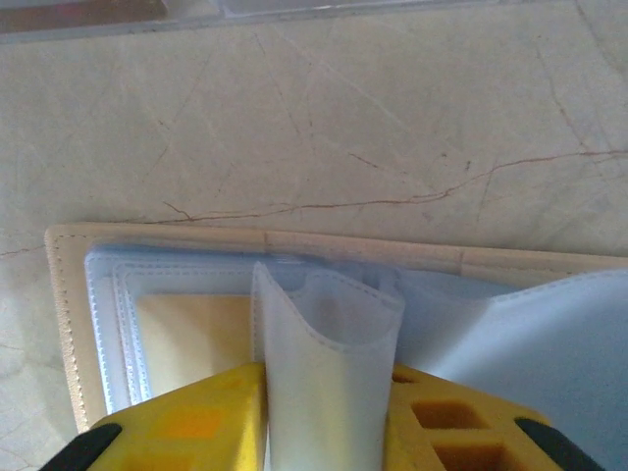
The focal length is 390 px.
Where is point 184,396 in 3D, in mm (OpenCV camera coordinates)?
(-24, 30, 73)

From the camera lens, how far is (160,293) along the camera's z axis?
0.090 meters

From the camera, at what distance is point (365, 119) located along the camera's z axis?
0.080 meters

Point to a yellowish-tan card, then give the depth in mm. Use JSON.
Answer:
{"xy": [191, 329], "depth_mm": 92}

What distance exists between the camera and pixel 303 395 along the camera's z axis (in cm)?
7.1

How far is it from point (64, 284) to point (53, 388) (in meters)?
0.041

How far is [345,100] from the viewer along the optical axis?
0.261 ft

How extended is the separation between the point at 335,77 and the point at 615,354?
0.082 m

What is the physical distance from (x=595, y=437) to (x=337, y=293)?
66 mm

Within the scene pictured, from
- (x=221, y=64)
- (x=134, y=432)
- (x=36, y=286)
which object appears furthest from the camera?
(x=36, y=286)

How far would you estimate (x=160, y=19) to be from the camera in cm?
8.2

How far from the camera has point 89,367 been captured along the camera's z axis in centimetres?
11.2

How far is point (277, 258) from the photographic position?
0.091m

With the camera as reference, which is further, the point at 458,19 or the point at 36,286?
the point at 36,286

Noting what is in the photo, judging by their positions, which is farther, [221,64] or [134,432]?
[221,64]

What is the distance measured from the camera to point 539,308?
0.079 metres

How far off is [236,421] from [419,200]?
5.6cm

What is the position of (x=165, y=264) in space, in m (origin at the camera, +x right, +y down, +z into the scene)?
(-0.033, 0.006, 0.089)
